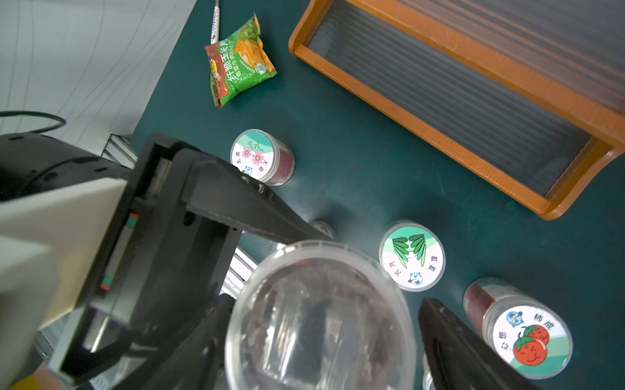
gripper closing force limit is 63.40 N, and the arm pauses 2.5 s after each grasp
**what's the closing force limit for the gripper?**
63.40 N

**Where along the depth axis is the spot at pixel (x=216, y=25), counting from the camera? Report lengths in mm. No need to be exact.**
Roughly 496 mm

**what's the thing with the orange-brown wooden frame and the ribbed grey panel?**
a wooden rack or shelf

**Say the depth of the spot at pixel (x=223, y=310). Report lengths in mm. No need to be exact.**
Roughly 93 mm

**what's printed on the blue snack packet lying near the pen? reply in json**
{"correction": "the packet is green and orange, not blue", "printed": "white chinese characters"}

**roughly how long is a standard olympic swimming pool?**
50 metres

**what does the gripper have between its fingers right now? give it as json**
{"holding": "a clear round plastic container"}

**How far away does the spot seen at (x=411, y=257) sit from the point where this was shot? Report lengths in mm. No need to be exact.**
Roughly 295 mm

